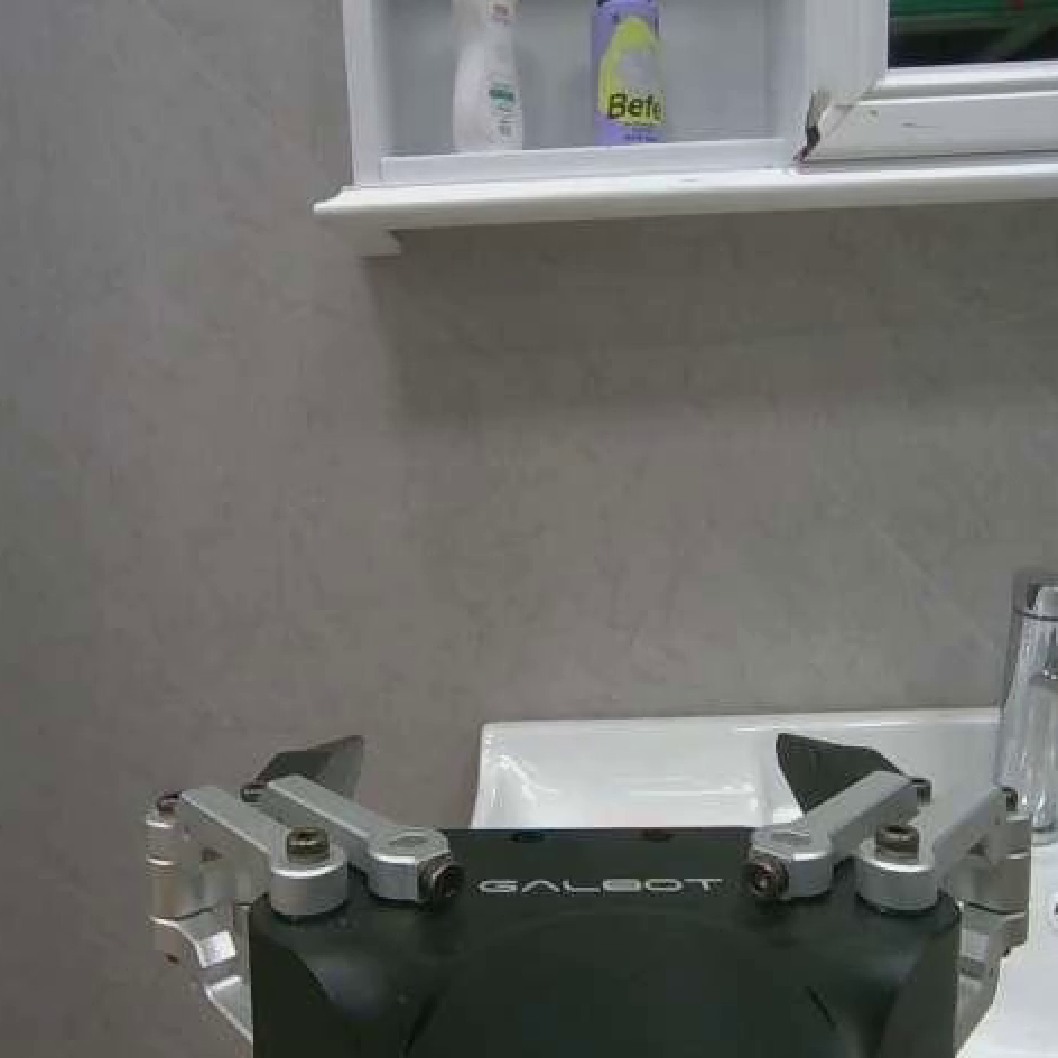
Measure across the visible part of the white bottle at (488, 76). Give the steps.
True size ≈ 3.8 cm
Edge pixels: (456, 76), (516, 76)
Size in the image = 516 - 456 = 60 px
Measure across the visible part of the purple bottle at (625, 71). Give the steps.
True size ≈ 4.3 cm
Edge pixels: (592, 73), (660, 70)
Size in the image = √((660 - 592)² + (73 - 70)²) = 68 px
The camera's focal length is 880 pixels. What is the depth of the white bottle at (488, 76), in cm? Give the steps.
Distance from the camera = focal length × true size / size in the image = 880 × 3.8 / 60 = 55.7 cm
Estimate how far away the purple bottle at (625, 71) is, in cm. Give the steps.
Distance from the camera = focal length × true size / size in the image = 880 × 4.3 / 68 = 55.6 cm
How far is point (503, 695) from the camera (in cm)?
70.6
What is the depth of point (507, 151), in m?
0.54
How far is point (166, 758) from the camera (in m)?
0.73
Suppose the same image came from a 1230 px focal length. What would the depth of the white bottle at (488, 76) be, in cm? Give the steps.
Distance from the camera = focal length × true size / size in the image = 1230 × 3.8 / 60 = 77.9 cm
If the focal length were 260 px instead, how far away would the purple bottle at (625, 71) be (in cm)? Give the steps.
Distance from the camera = focal length × true size / size in the image = 260 × 4.3 / 68 = 16.4 cm
